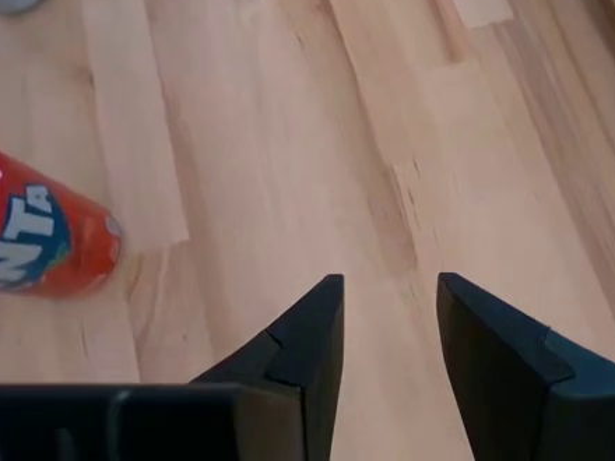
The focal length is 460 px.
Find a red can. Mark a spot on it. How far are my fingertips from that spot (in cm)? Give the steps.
Where the fingertips would meet: at (398, 288), depth ≈ 10.9 cm
Red can: at (10, 235), depth ≈ 19.6 cm
Ahead = object depth − fingertip depth = 19.6 − 10.9 = 8.7 cm
Right of the fingertips ≈ -16.0 cm
Down from the fingertips ≈ -0.8 cm
Distance = √(ahead² + right² + down²) = √(8.7² + (-16.0)² + (-0.8)²) = 18.2 cm
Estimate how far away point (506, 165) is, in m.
0.318
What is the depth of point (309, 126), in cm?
32.3
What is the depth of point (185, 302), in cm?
28.7
